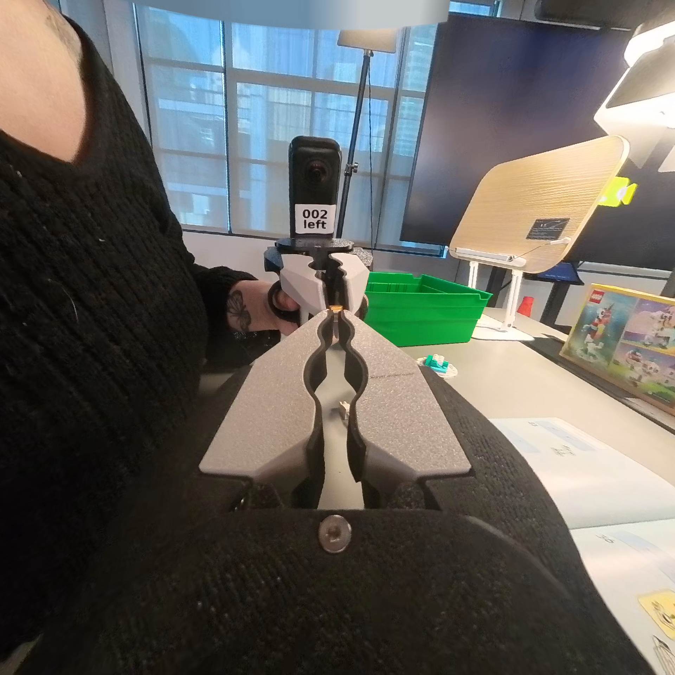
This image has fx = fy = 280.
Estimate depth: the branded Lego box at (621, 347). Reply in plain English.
The camera sees the branded Lego box at (621, 347) at a depth of 44.2 centimeters.
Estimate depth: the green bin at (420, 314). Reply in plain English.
The camera sees the green bin at (420, 314) at a depth of 48.7 centimeters.
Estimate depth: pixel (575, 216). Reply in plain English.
The camera sees pixel (575, 216) at a depth of 48.2 centimeters.
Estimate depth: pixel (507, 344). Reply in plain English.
The camera sees pixel (507, 344) at a depth of 58.7 centimeters.
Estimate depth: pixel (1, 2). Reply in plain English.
The camera sees pixel (1, 2) at a depth of 12.4 centimeters.
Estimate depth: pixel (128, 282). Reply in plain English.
The camera sees pixel (128, 282) at a depth of 15.1 centimeters.
